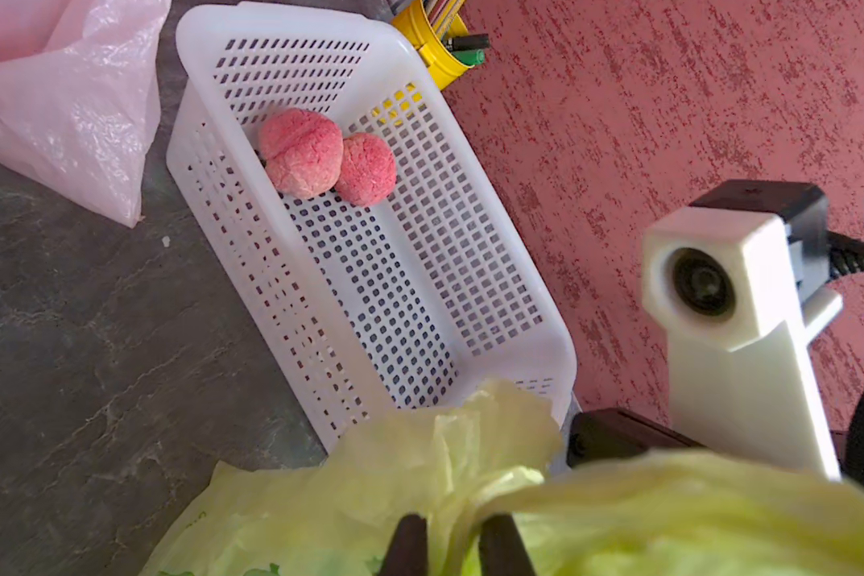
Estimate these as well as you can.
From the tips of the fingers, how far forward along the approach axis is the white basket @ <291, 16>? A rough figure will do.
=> about 34cm
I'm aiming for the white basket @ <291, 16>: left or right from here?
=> left
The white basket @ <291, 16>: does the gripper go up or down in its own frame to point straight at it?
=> up
